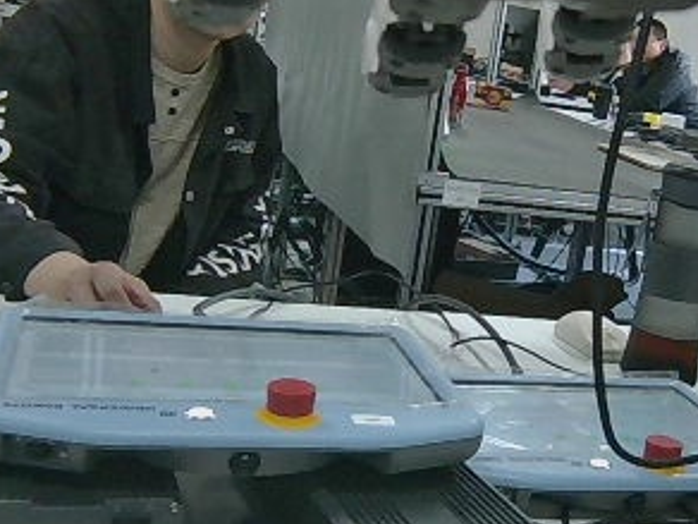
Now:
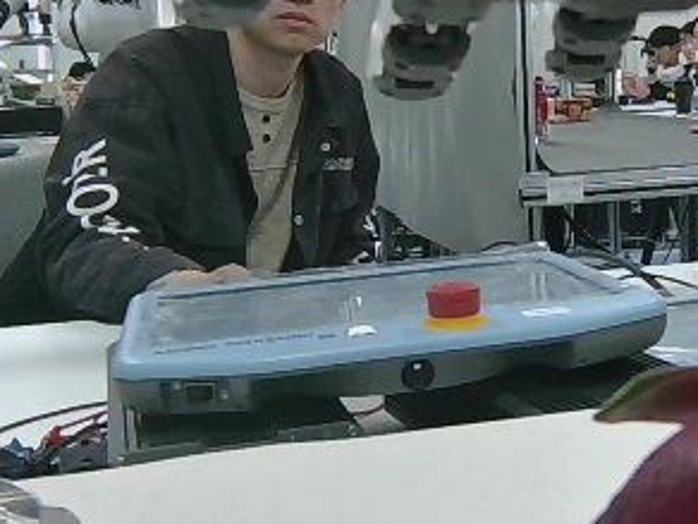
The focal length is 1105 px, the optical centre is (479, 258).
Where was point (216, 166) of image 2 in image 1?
[116, 132]
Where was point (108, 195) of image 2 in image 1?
[1, 149]
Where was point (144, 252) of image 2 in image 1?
[26, 221]
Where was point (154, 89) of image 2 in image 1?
[66, 49]
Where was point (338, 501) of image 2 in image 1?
out of view
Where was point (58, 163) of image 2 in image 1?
out of view
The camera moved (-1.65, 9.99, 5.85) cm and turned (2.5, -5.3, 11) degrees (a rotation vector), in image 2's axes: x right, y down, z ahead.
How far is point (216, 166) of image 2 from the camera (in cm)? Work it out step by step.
Same point in image 1: (116, 132)
Lens distortion: small
Corrected for the turn = (116, 132) rotated by (-2.5, 5.3, -11) degrees = (214, 243)
Parallax in y = 243 − 166 = 77 px
Pixels from centre = 243 − 258 = -15 px
Depth = (focal length × move down − pixels from centre × move ahead) / parallax = (1105 × 9.99 − (-15) × 5.85) / 77 = (11038.95 − (-87.75)) / 77 = 11126.7 / 77 = 144.5 cm
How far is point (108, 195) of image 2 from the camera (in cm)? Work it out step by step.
Same point in image 1: (1, 149)
Lens distortion: small
Corrected for the turn = (1, 149) rotated by (-2.5, 5.3, -11) degrees = (111, 280)
Parallax in y = 280 − 195 = 85 px
Pixels from centre = 280 − 258 = 22 px
Depth = (focal length × move down − pixels from centre × move ahead) / parallax = (1105 × 9.99 − 22 × 5.85) / 85 = (11038.95 − 128.7) / 85 = 10910.25 / 85 = 128.4 cm
